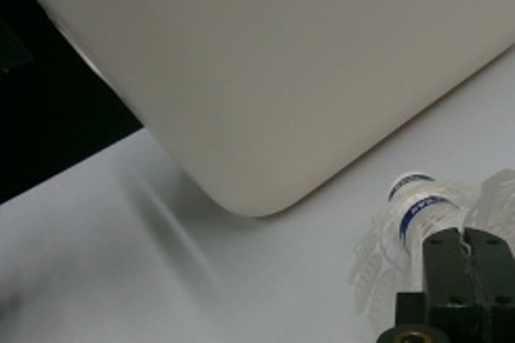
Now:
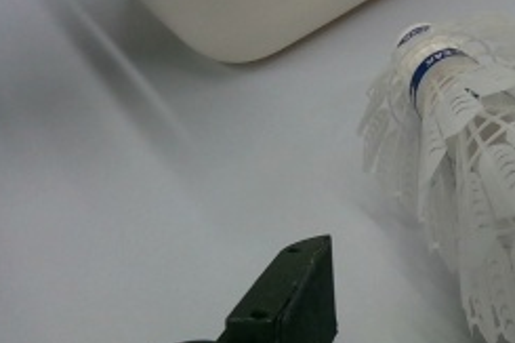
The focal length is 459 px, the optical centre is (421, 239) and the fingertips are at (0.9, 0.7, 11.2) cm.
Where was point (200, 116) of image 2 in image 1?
[231, 267]
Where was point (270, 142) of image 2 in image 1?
[287, 285]
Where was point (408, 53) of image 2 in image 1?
[397, 202]
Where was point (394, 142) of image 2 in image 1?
[386, 281]
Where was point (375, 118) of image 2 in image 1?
[367, 264]
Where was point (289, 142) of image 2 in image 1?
[303, 284]
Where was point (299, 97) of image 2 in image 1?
[313, 242]
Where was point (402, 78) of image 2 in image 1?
[393, 224]
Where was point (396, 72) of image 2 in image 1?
[386, 219]
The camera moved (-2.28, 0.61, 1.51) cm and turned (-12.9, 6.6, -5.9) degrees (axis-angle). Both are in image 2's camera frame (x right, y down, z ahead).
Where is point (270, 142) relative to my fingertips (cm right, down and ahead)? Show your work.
Same point in image 1: (287, 285)
Lens distortion: small
Without the rotation = (287, 285) rotated by (12.9, -6.6, 5.9) degrees = (227, 163)
Parallax in x = 227 − 270 = -43 px
Pixels from centre = 227 − 421 = -194 px
Depth = (focal length × move right − pixels from centre × move ahead) ÷ parallax = (459 × (-2.28) − (-194) × 1.51) ÷ (-43) = (-1046.52 − (-292.94)) ÷ (-43) = -753.58 ÷ (-43) = 17.5 cm
Right of the camera = (x − centre x) × depth ÷ focal length = (270 − 421) × 17.5 ÷ 459 = -5.8 cm
Down from the camera = (y − centre y) × depth ÷ focal length = (142 − 239) × 17.5 ÷ 459 = -3.7 cm
Offset = (right, down, depth) − fingertips = (-5.8, -3.7, 17.5) − (0.9, 0.7, 11.2) = (-6.7, -4.4, 6.3) cm
Between the fingers? no
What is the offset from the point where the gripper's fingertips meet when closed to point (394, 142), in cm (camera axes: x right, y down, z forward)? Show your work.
Same point in image 1: (386, 281)
Lens distortion: small
Without the rotation = (386, 281) rotated by (12.9, -6.6, 5.9) degrees = (333, 170)
Parallax in x = 333 − 394 = -61 px
Pixels from centre = 333 − 421 = -88 px
Depth = (focal length × move right − pixels from centre × move ahead) ÷ parallax = (459 × (-2.28) − (-88) × 1.51) ÷ (-61) = (-1046.52 − (-132.88)) ÷ (-61) = -913.64 ÷ (-61) = 15.0 cm
Right of the camera = (x − centre x) × depth ÷ focal length = (394 − 421) × 15.0 ÷ 459 = -0.9 cm
Down from the camera = (y − centre y) × depth ÷ focal length = (142 − 239) × 15.0 ÷ 459 = -3.2 cm
Offset = (right, down, depth) − fingertips = (-0.9, -3.2, 15.0) − (0.9, 0.7, 11.2) = (-1.8, -3.9, 3.8) cm
Between the fingers? no
